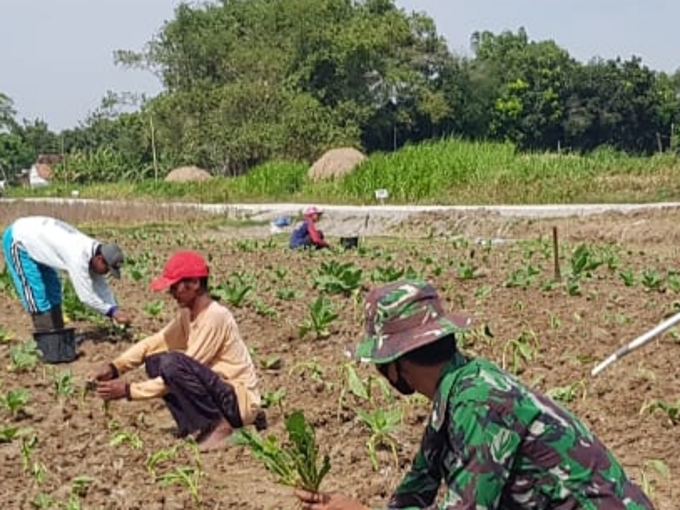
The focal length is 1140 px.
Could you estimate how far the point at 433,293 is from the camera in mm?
3506

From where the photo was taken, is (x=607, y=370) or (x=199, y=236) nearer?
(x=607, y=370)

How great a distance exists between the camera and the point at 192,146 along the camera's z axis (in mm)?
56863

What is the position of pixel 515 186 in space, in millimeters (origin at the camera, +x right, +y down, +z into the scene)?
(5172, -1999, 33944)

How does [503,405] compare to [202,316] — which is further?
[202,316]

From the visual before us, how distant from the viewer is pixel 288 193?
144 ft

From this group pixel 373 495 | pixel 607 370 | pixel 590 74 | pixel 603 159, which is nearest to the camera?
pixel 373 495

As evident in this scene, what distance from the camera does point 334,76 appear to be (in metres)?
56.1

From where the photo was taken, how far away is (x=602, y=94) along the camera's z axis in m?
67.2

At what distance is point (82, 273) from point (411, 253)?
27.4ft

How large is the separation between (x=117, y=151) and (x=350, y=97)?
68.5ft

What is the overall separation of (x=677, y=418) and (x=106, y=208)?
3293 centimetres

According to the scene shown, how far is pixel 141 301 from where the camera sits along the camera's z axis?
13.0 meters

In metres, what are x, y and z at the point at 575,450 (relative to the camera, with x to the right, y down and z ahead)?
(0.73, 0.61, 3.52)

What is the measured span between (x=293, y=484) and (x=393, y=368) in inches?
38.5

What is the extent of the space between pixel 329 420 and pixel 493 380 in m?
3.54

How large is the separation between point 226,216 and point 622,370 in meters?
27.0

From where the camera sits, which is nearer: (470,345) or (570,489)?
(570,489)

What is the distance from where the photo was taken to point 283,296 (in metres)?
11.8

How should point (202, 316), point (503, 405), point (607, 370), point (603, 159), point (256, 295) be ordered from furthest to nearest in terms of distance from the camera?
point (603, 159) > point (256, 295) > point (607, 370) > point (202, 316) > point (503, 405)

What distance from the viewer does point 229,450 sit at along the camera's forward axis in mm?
6533

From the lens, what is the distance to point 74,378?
8204 millimetres

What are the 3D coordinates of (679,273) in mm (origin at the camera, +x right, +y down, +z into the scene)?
(3633, 205, 12297)
